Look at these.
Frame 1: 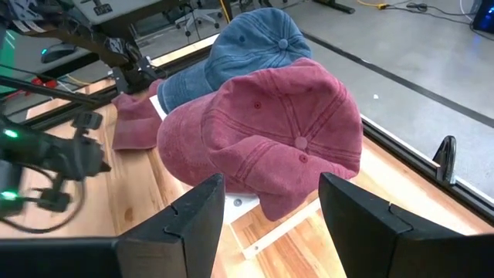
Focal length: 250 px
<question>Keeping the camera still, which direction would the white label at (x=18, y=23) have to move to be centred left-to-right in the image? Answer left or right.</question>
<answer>right</answer>
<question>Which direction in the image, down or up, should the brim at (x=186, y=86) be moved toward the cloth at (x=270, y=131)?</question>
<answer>down</answer>
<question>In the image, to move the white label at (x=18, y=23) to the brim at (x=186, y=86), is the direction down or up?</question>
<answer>down</answer>
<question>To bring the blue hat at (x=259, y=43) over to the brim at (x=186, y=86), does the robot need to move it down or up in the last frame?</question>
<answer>down</answer>
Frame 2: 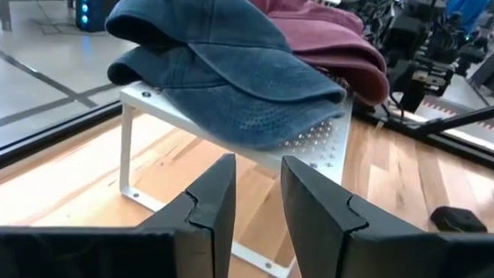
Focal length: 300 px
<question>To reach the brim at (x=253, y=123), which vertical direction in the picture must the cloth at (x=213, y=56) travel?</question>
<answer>down</answer>
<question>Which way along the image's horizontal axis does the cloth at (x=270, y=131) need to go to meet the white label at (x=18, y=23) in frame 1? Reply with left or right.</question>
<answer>left</answer>
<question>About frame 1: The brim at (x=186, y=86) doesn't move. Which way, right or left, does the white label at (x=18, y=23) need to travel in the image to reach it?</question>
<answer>right</answer>
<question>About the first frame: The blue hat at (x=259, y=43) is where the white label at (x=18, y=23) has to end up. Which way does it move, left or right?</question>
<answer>right</answer>
